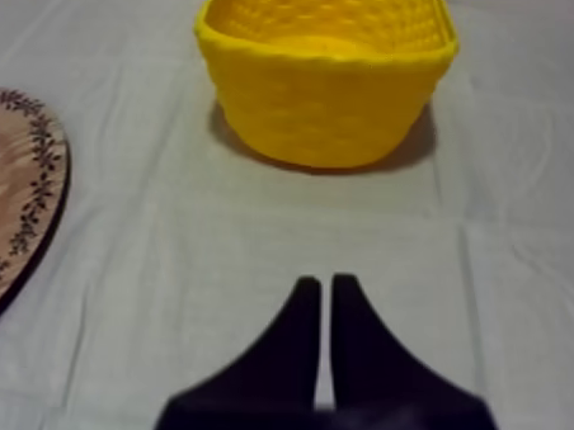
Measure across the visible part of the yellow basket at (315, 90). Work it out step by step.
Real size ≈ 15.6 cm
Edges: (207, 64), (448, 64)
Size in the image = 448 − 207 = 241 px
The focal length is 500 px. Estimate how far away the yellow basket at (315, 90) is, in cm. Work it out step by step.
Distance from the camera = focal length × real size ÷ size in the image = 500 × 15.6 ÷ 241 = 32.4 cm
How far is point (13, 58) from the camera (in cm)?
43.3
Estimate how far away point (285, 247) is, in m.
0.318
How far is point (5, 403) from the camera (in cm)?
21.7
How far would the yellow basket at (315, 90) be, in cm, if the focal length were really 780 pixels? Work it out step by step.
Distance from the camera = focal length × real size ÷ size in the image = 780 × 15.6 ÷ 241 = 50.5 cm
